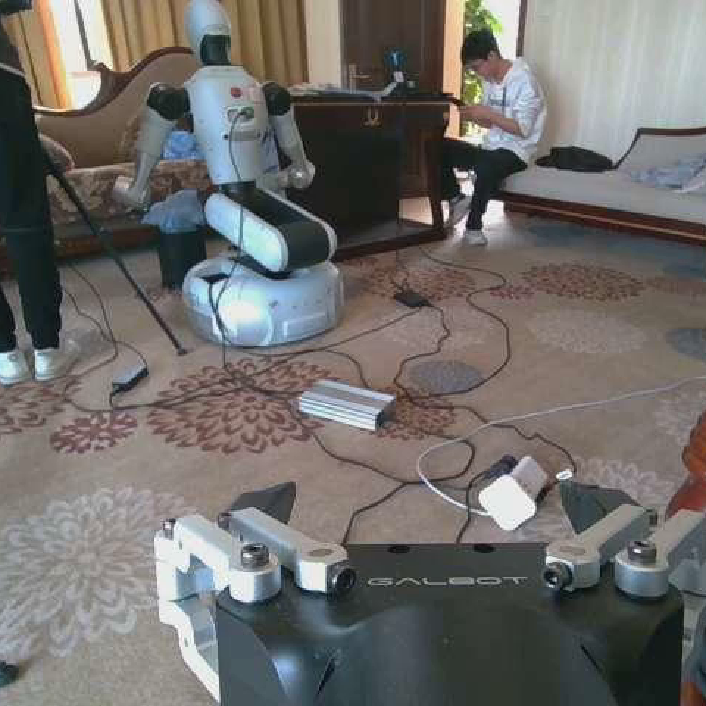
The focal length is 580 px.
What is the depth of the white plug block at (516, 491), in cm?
118.3
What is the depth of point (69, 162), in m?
2.91
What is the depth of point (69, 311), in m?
2.36
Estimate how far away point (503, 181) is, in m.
3.54
